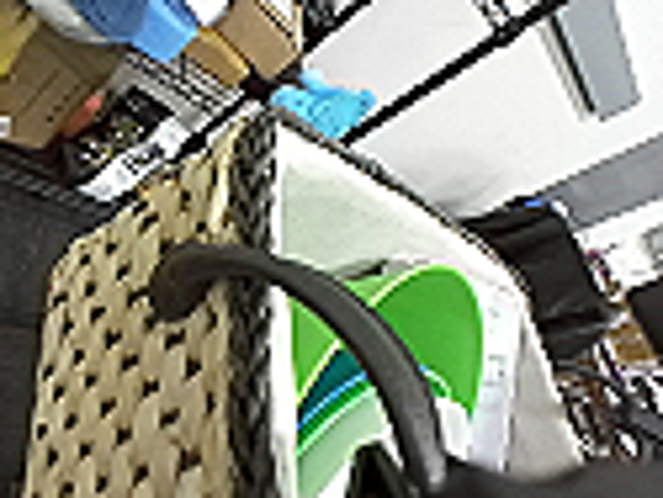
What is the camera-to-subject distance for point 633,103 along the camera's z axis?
151.7 cm

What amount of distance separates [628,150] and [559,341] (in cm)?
87.7

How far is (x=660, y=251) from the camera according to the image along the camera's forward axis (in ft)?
8.357

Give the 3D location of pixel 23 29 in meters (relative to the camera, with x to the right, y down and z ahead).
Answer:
(-0.463, -0.332, 0.697)

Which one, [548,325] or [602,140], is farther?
[602,140]

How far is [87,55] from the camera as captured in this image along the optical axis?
758 mm

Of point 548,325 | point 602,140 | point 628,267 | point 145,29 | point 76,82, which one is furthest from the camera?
point 628,267

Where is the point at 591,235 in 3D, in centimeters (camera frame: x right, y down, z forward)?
(125.6, -6.2, 236.6)

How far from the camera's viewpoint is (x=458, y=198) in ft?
6.383

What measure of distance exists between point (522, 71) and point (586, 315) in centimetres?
72.5

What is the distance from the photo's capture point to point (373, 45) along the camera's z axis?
1267 millimetres

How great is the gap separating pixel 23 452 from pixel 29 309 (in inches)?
11.56

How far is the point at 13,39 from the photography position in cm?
71.1

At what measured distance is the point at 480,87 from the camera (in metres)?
1.435

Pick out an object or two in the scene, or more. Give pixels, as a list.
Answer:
- cream woven basket (151,373)

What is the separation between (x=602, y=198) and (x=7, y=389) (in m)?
2.211

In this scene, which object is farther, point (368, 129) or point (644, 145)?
point (644, 145)

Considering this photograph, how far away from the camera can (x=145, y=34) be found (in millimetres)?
678
